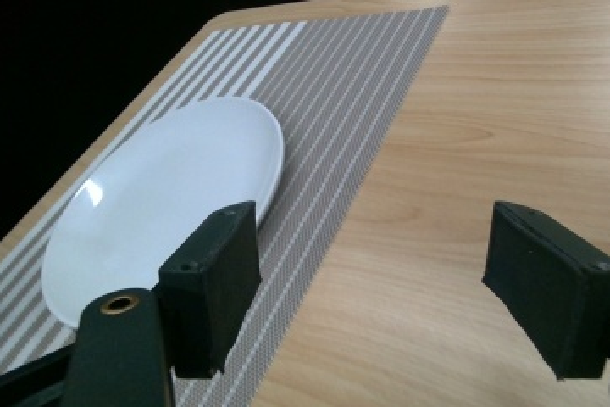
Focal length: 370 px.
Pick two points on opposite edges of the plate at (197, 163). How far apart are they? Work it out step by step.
True size ≈ 20.1 cm
Edges: (43, 268), (280, 129)
Size in the image = √((280 - 43)² + (268 - 129)²) = 275 px
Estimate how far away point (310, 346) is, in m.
0.181
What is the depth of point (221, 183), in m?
0.278
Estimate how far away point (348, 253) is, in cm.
20.4
